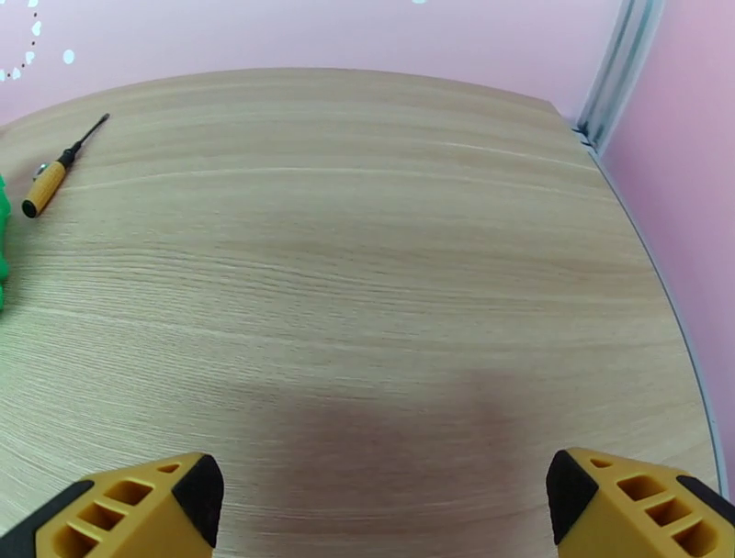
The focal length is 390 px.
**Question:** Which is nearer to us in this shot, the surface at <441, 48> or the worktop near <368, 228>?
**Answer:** That's the worktop near <368, 228>.

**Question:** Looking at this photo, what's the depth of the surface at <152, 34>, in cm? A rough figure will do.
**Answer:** The depth is 30 cm.

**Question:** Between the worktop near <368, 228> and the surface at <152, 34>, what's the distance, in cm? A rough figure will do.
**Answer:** Estimated: 37 cm.

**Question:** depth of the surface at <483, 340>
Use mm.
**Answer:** The surface at <483, 340> sits about 189 mm away.

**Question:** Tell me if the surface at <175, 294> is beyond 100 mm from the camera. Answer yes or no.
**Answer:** yes

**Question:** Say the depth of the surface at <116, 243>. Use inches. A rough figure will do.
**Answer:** Roughly 8 in.

